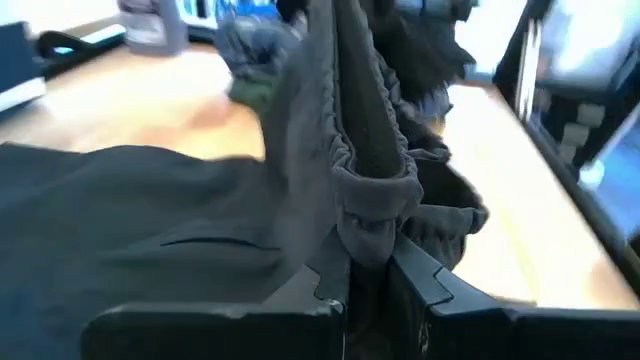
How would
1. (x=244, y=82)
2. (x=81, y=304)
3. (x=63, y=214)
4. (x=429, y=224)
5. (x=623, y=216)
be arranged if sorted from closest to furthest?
(x=429, y=224), (x=81, y=304), (x=63, y=214), (x=623, y=216), (x=244, y=82)

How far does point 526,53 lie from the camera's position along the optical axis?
535 millimetres

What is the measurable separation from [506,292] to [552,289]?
41 mm

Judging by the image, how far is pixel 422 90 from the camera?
0.439 meters

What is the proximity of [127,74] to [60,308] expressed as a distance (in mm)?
403

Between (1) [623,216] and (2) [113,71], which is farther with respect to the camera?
(2) [113,71]

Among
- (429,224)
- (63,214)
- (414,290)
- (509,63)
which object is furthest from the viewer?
(509,63)

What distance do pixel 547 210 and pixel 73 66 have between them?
679mm

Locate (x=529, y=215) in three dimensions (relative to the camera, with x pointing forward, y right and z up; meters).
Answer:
(0.331, 0.213, -0.033)

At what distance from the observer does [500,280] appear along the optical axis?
0.266 m

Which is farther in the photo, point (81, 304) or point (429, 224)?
point (81, 304)

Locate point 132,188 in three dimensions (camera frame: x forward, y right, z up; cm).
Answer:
(29.0, -17.1, -0.5)

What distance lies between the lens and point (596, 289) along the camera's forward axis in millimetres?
267

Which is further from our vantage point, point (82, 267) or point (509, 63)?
point (509, 63)

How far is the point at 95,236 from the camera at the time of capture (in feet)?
0.825

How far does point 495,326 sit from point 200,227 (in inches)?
10.29

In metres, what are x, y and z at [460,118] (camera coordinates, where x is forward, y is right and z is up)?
(0.483, 0.206, 0.097)

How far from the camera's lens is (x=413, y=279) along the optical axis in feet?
0.220

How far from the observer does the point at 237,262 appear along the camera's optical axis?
0.793ft

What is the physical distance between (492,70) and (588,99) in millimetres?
193

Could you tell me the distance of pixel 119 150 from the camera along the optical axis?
1.069 feet

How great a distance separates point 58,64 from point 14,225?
0.352m

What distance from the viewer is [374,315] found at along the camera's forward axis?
0.279ft
